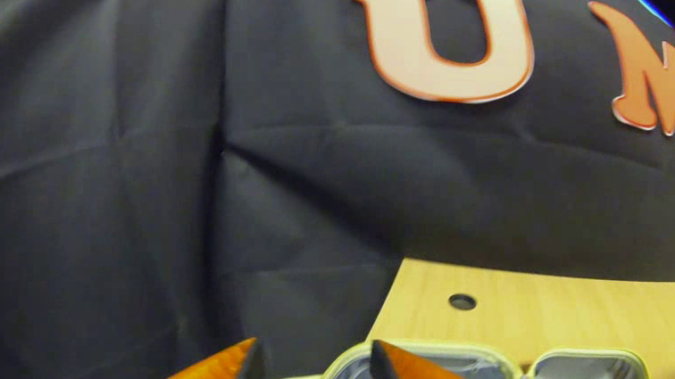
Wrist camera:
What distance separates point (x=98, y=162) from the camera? 14.4 in
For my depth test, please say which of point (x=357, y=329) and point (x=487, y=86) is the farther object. Point (x=357, y=329)
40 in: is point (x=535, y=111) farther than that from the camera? Nope
